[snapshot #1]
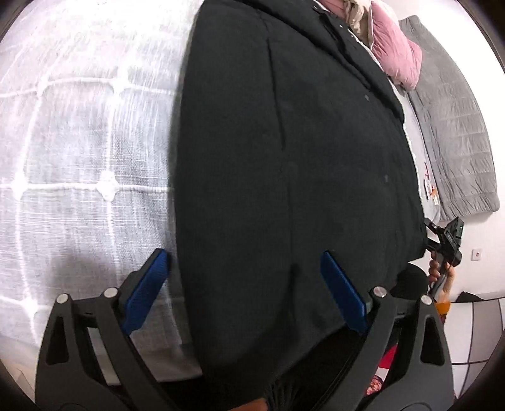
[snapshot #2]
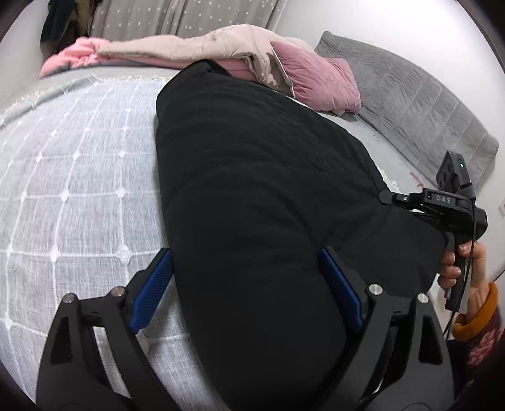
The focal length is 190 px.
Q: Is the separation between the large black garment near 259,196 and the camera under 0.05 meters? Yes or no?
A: No.
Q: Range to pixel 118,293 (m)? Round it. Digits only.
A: 0.06
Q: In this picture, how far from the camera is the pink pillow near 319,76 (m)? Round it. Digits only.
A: 0.70
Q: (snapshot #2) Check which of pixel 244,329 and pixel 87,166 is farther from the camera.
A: pixel 87,166
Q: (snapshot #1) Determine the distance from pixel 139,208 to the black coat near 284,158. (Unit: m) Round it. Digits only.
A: 0.11
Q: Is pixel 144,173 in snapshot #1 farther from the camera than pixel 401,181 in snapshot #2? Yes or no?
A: No.
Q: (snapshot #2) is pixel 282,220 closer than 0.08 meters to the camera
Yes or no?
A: No.
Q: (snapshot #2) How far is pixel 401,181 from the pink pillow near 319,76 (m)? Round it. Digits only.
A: 0.57
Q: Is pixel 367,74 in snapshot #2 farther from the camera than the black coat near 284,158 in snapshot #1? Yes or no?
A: Yes.
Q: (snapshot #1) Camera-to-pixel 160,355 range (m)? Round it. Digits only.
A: 0.09
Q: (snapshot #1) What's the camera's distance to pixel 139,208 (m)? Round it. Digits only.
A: 0.10
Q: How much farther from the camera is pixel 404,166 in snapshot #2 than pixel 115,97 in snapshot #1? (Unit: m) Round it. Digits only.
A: 0.66
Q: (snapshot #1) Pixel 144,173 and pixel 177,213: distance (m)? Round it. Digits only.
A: 0.03
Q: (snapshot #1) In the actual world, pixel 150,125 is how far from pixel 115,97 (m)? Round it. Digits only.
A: 0.04
